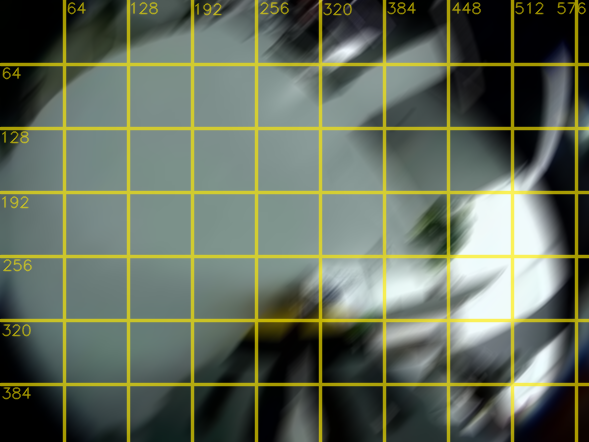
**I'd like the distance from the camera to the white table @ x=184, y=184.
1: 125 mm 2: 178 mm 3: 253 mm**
1

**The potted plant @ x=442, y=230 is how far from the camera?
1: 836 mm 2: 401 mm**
1

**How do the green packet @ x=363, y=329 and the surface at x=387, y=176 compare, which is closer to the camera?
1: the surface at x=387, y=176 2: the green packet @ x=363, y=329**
2

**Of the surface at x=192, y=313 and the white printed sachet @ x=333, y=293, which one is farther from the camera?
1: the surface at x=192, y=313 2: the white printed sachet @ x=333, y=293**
2

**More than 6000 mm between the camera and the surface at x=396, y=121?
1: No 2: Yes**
1

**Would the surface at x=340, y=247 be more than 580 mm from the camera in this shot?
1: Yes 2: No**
2

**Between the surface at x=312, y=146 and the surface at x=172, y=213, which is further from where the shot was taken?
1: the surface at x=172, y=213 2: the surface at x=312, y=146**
2

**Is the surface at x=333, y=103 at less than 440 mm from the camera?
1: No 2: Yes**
1

